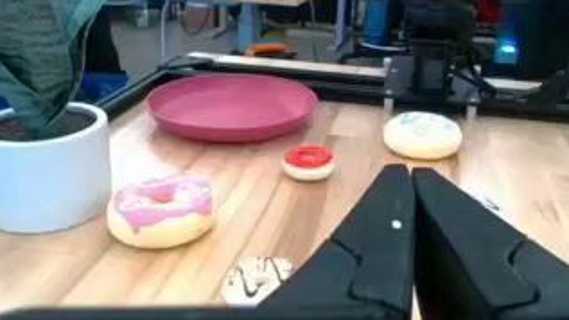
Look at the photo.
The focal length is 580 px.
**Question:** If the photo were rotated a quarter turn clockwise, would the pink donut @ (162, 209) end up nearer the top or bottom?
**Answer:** top

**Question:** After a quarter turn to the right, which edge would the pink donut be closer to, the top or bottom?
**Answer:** top

